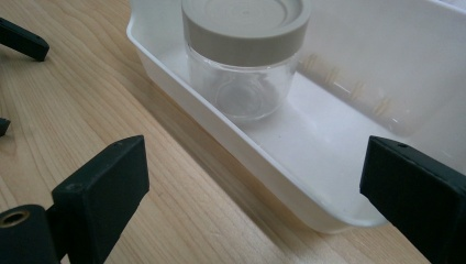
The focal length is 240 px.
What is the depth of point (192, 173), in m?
0.18
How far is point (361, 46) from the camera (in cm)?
19.4
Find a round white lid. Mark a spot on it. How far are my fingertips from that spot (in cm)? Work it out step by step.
Where the fingertips would meet: at (251, 145), depth ≈ 11.2 cm
Round white lid: at (245, 33), depth ≈ 12.6 cm
Forward = object depth - fingertip depth = 12.6 - 11.2 = 1.4 cm
Right of the fingertips ≈ -0.2 cm
Down from the fingertips ≈ -5.8 cm
Total distance = √(forward² + right² + down²) = √(1.4² + (-0.2)² + (-5.8)²) = 6.0 cm
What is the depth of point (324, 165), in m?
0.18
